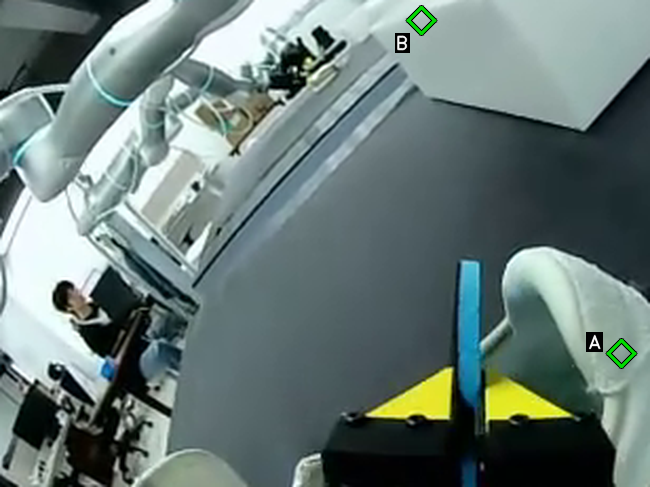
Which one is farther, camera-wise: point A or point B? point B
